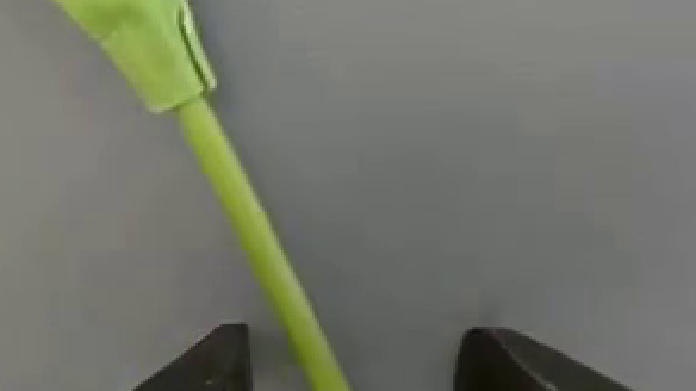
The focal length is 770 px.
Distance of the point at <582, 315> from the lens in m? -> 0.110 m
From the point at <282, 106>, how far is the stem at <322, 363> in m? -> 0.036 m
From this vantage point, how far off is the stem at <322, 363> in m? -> 0.109 m
